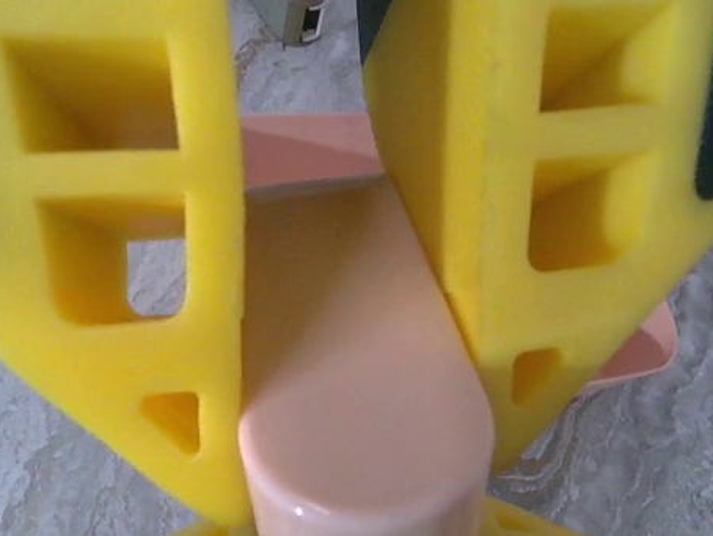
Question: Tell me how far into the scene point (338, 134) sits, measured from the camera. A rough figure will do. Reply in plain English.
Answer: Somewhere near 27 centimeters.

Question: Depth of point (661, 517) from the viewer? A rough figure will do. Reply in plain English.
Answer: 25 centimeters, roughly.

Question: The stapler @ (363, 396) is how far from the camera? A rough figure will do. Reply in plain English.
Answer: 5 centimeters.

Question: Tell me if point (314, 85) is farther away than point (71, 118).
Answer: Yes

